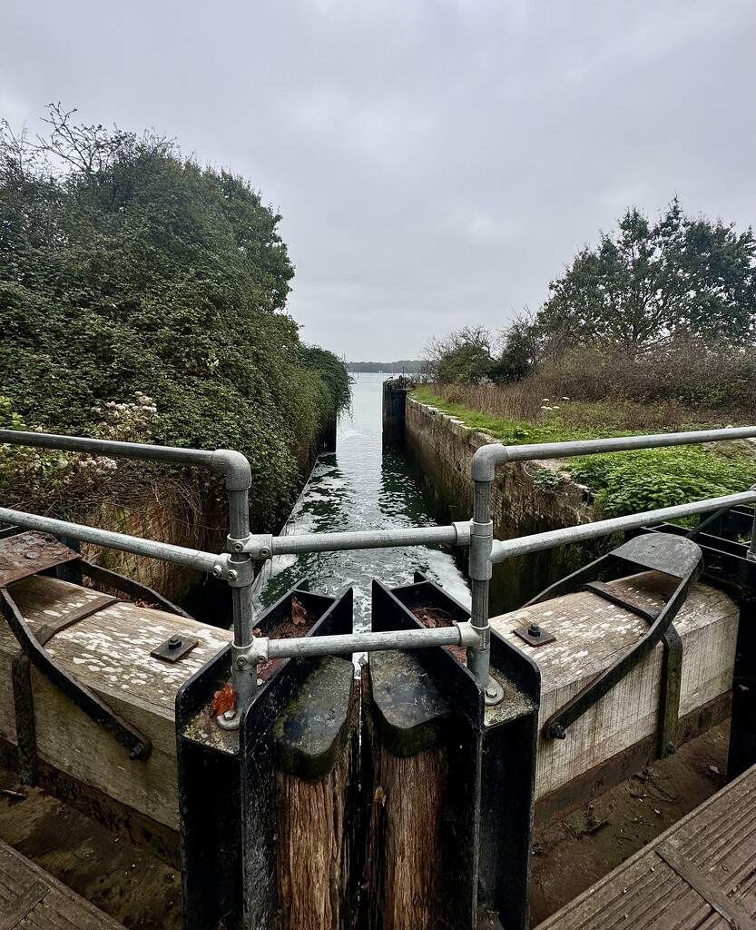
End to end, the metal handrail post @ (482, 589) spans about 0.61 m.
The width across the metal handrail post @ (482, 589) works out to 0.05 m.
